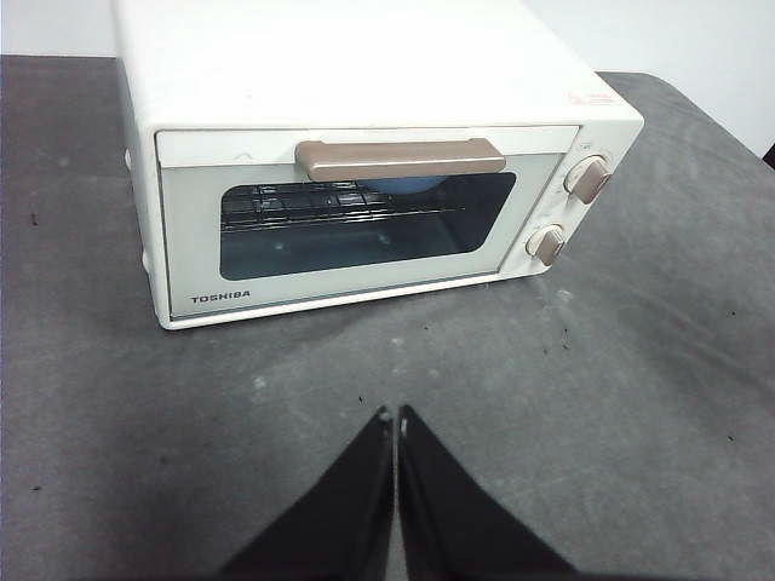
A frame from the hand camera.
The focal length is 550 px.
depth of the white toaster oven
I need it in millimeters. about 319 mm
